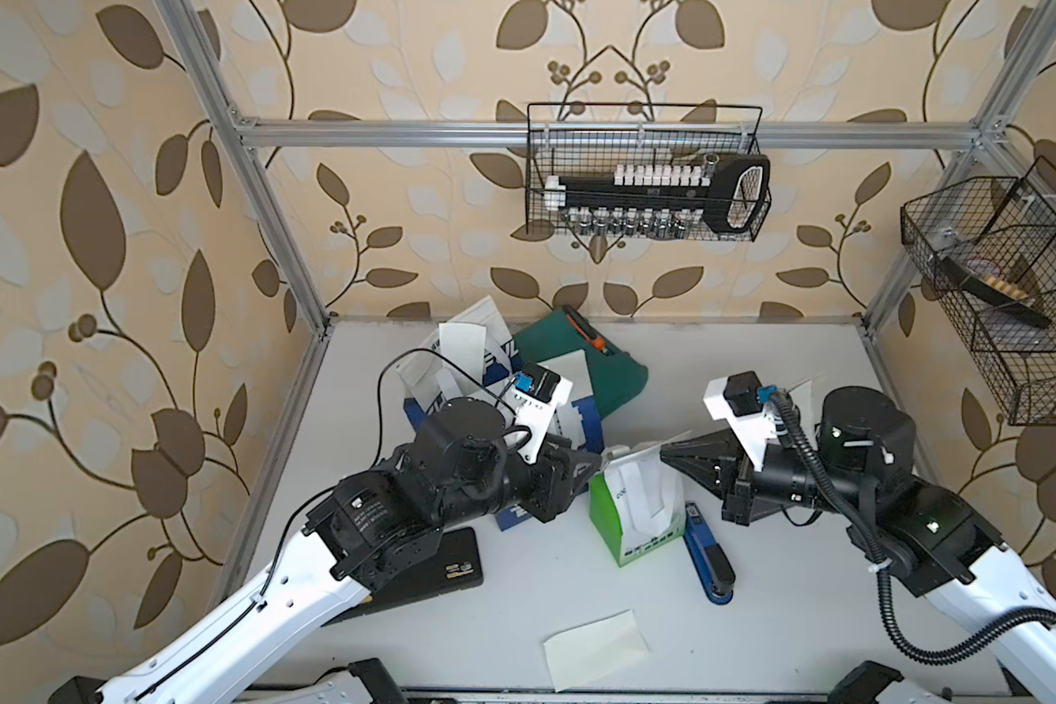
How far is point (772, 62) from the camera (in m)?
0.866
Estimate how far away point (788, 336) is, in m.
1.221
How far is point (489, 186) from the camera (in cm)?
101.9
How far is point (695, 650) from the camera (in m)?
0.820
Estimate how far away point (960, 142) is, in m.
0.933
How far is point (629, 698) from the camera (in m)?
0.793
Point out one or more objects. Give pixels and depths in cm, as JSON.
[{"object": "dark object in right basket", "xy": [952, 271], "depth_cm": 77.4}, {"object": "black tool set in basket", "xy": [730, 192], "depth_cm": 85.4}, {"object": "orange black utility knife", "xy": [572, 314], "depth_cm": 110.2}]
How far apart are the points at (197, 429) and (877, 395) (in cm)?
90.9
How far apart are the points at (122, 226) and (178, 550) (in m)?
0.450
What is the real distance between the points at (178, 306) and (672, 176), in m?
0.730
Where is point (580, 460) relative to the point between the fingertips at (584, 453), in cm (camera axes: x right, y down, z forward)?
-0.8, -0.2, -6.7
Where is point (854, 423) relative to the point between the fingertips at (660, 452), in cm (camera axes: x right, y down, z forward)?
13.5, -4.2, -14.6
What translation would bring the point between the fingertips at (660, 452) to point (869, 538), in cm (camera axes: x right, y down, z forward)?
15.1, 5.4, -13.9
